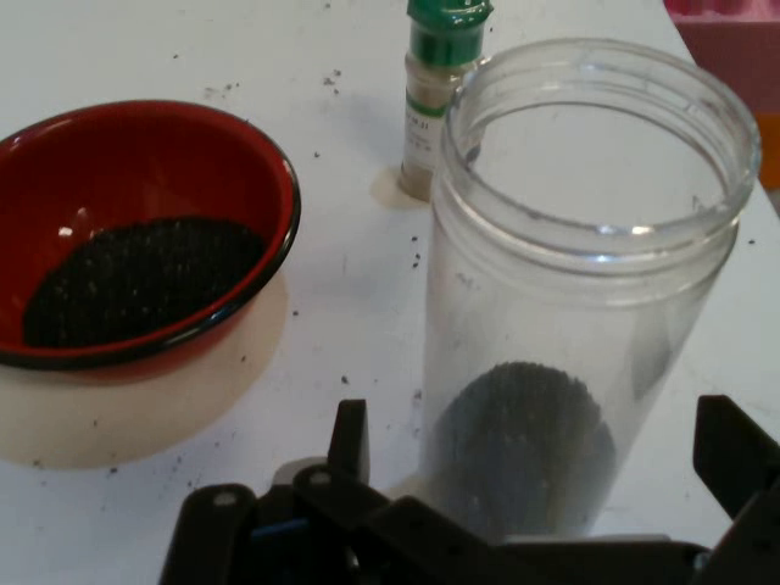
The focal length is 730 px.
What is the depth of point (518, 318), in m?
0.146
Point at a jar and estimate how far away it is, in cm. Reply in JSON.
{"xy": [574, 306], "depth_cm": 13.9}
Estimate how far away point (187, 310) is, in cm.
29.8
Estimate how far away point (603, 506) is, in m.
0.280
